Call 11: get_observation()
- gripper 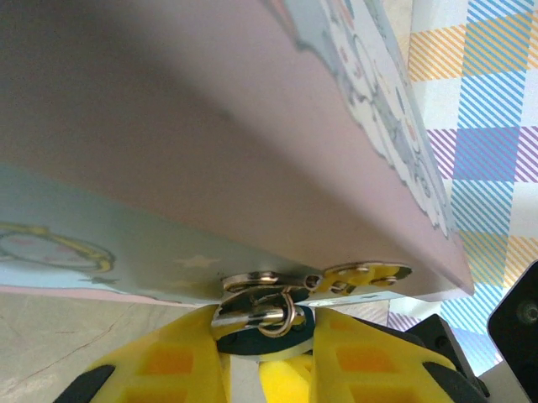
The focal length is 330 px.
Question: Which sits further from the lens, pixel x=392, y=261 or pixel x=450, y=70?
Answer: pixel x=450, y=70

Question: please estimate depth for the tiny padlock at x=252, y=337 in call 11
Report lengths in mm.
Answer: 80 mm

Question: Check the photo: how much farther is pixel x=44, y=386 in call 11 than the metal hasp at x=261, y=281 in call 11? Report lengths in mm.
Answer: 47 mm

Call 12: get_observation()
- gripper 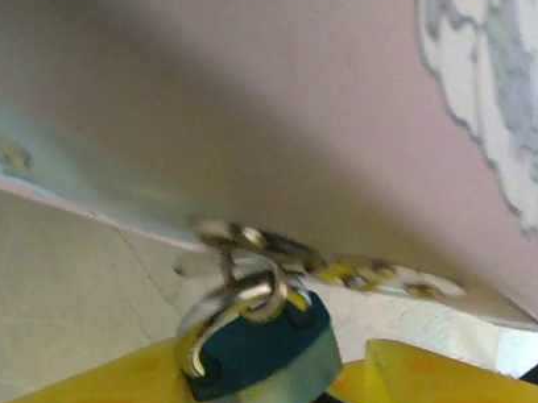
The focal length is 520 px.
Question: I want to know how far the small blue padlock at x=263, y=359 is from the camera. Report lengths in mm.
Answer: 88 mm

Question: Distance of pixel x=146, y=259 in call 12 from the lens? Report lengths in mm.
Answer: 135 mm

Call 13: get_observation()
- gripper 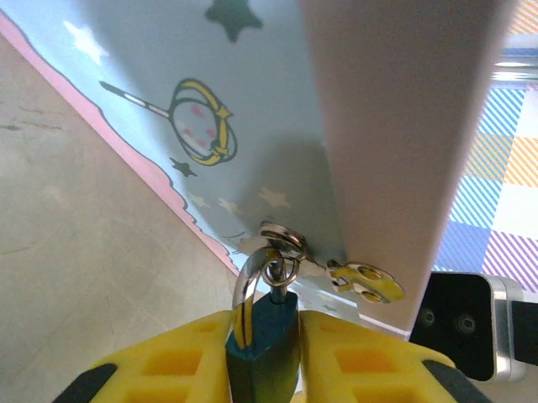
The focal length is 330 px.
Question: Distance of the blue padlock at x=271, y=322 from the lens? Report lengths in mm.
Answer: 78 mm

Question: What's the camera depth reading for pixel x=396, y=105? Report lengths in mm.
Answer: 37 mm

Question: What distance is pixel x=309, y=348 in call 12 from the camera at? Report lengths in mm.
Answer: 90 mm

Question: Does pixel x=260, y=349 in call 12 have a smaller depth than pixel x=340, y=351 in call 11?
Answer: no

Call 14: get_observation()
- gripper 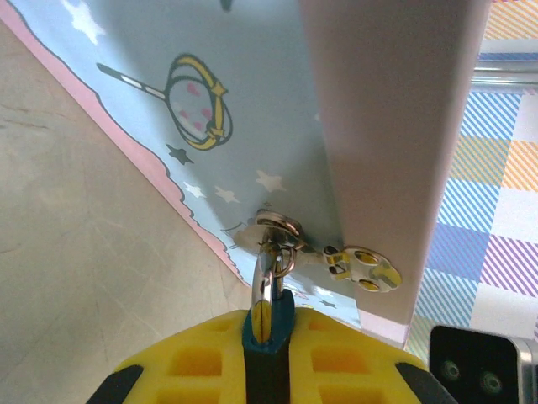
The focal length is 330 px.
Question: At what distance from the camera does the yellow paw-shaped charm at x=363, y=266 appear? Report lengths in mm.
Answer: 74 mm

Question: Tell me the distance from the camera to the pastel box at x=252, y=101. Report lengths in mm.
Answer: 50 mm

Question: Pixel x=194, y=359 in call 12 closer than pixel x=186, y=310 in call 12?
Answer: yes

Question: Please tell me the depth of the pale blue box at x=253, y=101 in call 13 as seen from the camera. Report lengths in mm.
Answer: 47 mm

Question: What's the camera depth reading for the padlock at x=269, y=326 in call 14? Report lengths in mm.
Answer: 72 mm

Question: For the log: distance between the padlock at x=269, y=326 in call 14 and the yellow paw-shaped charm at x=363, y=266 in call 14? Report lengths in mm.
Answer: 25 mm

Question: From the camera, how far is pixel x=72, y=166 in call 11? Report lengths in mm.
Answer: 36 mm

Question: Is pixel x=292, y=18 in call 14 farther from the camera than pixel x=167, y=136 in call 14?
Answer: no

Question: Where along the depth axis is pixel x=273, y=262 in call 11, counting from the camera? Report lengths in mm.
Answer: 68 mm

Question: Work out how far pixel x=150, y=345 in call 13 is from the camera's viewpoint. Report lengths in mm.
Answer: 70 mm

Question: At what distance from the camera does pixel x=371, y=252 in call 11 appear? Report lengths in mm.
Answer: 65 mm

